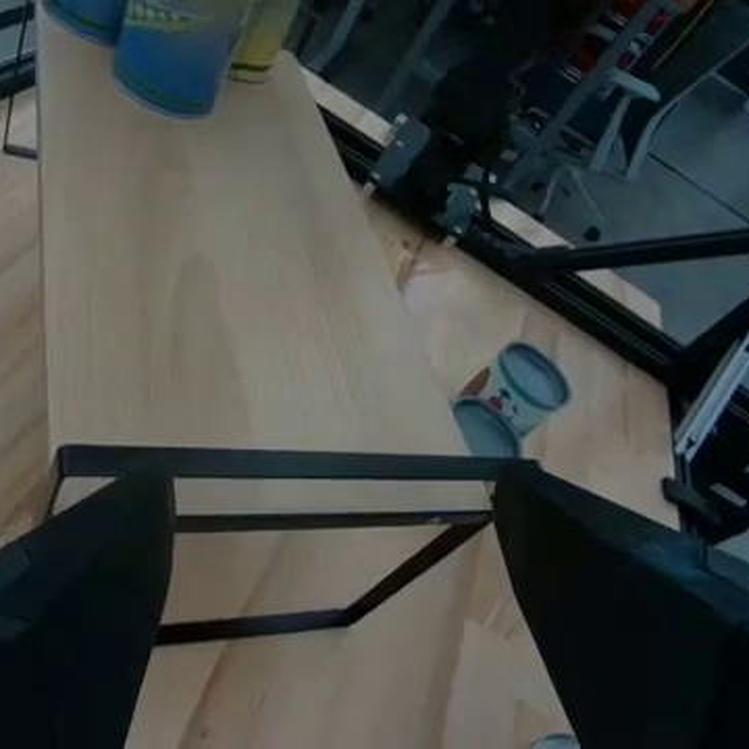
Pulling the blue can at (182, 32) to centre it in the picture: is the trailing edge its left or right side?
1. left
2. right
1.
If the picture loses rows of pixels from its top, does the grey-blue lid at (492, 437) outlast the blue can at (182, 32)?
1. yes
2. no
1.
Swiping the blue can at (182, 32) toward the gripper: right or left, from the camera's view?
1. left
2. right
2.
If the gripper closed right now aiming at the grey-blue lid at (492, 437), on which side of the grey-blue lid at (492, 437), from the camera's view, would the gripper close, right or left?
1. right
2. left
2.
